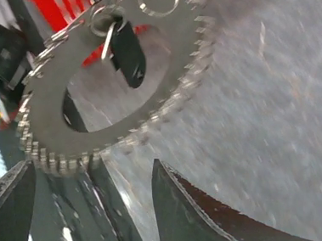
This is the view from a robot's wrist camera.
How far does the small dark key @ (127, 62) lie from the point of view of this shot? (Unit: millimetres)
about 174 millimetres

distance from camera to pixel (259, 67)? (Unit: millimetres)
about 599 millimetres

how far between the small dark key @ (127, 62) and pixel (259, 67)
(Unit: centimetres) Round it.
about 46 centimetres

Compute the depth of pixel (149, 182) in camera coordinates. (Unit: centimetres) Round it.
about 53 centimetres

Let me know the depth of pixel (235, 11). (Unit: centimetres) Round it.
about 64 centimetres

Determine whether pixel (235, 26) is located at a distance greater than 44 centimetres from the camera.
yes

